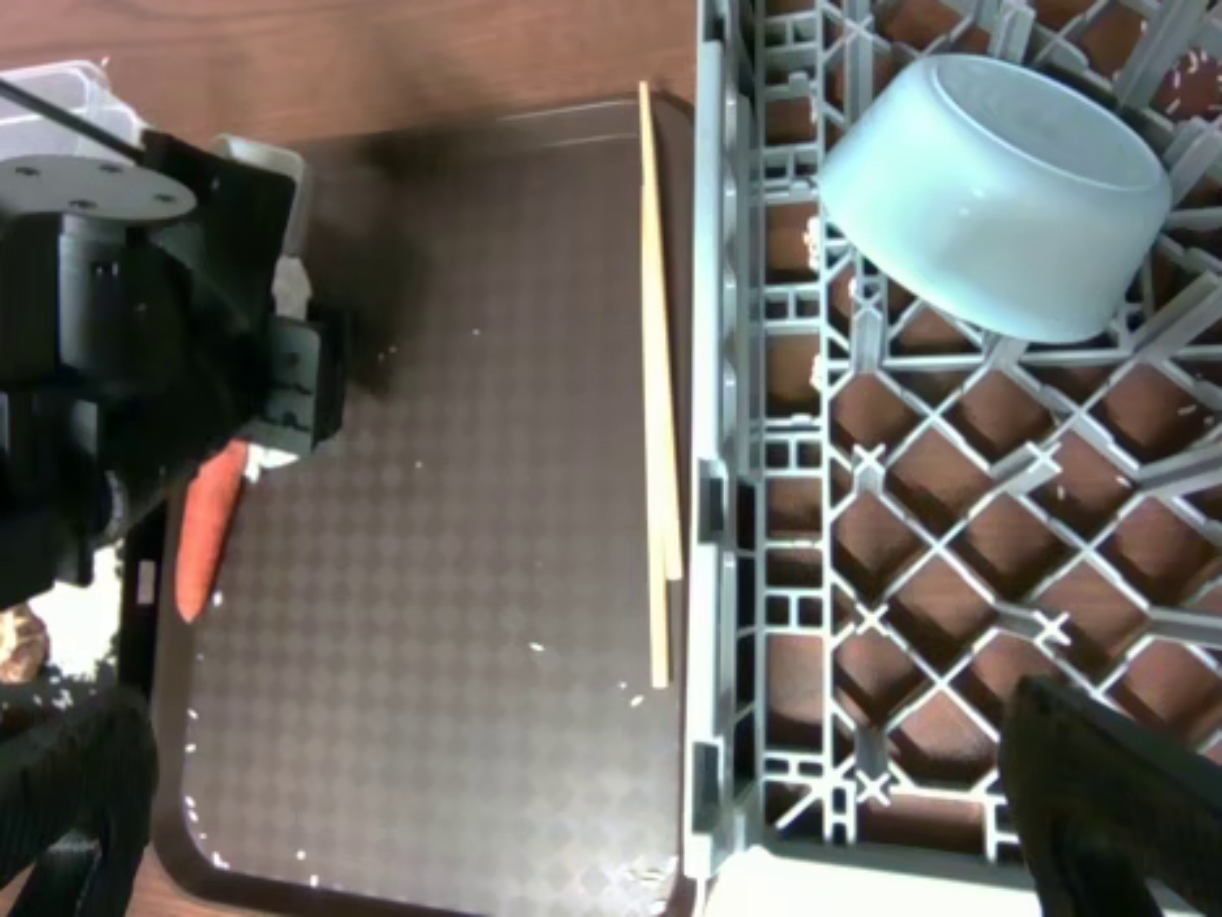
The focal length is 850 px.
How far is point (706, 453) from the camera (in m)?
0.293
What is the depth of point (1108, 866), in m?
0.083
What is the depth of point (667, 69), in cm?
43.2
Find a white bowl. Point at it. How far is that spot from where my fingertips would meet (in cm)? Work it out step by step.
Where the fingertips would meet: pixel (569, 753), depth ≈ 9.5 cm
White bowl: pixel (993, 186), depth ≈ 25.8 cm
Ahead = object depth − fingertip depth = 25.8 − 9.5 = 16.3 cm
Right of the fingertips ≈ 12.9 cm
Down from the fingertips ≈ -11.3 cm
Distance = √(ahead² + right² + down²) = √(16.3² + 12.9² + (-11.3)²) = 23.7 cm
